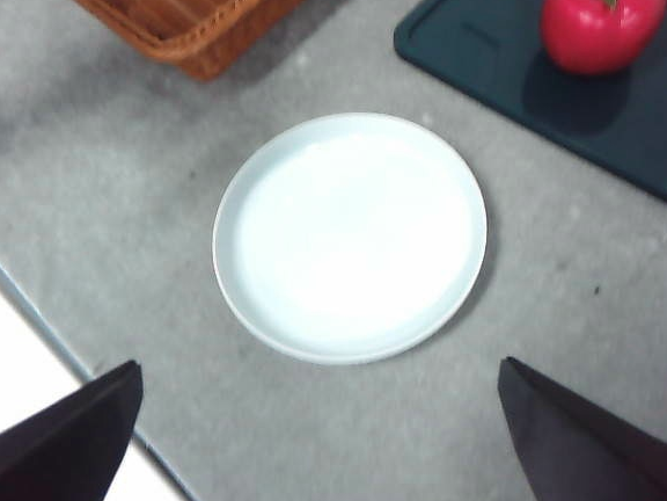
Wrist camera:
Question: Laying a cloth over one half of the frame, left or right, which half leaves the part of the dark tray at <471, 34> uncovered? Format: JSON
Answer: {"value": "left"}

Question: If only the left half of the picture were kept, would the tomato at <601, 19> be cropped out? Format: JSON
Answer: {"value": "yes"}

Question: If a tool sits on the right side of the tomato at <601, 19> in the camera's view and pushes it sideways, will the tomato at <601, 19> move away from the gripper? Format: JSON
Answer: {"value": "no"}

Question: Splitting the image down the middle and listing items per half, on which half's list, left or right, does the dark tray at <471, 34> appear? Format: JSON
Answer: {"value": "right"}

